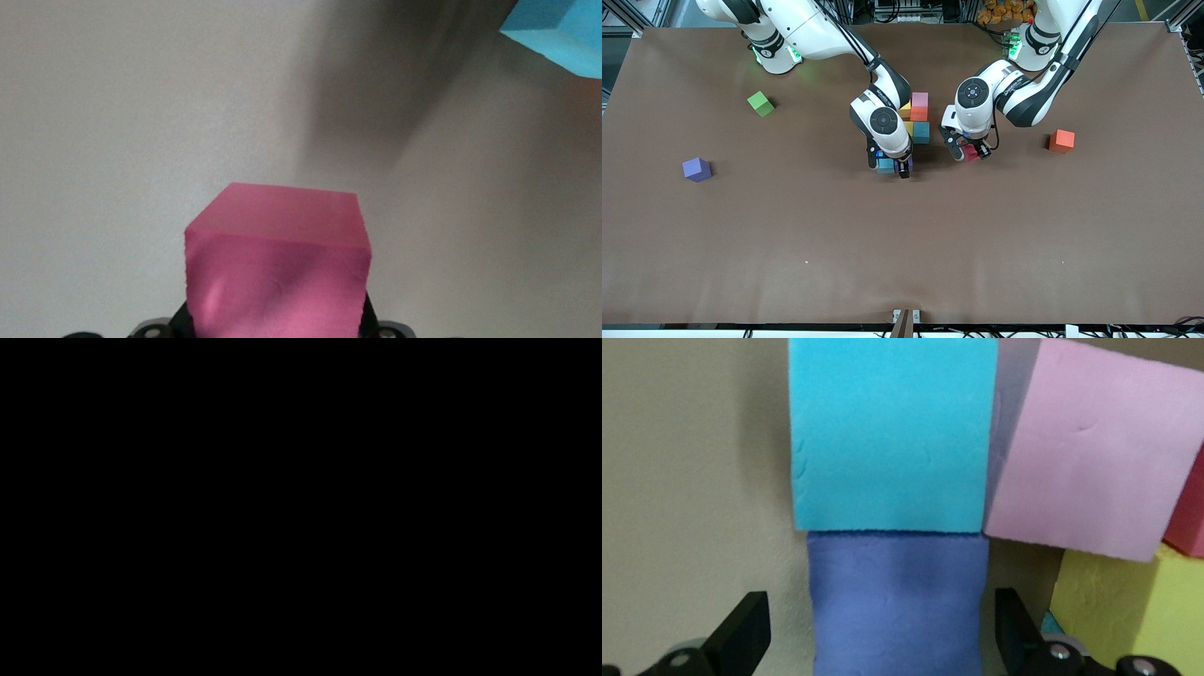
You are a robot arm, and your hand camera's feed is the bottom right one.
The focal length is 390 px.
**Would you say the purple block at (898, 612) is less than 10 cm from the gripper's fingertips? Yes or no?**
Yes

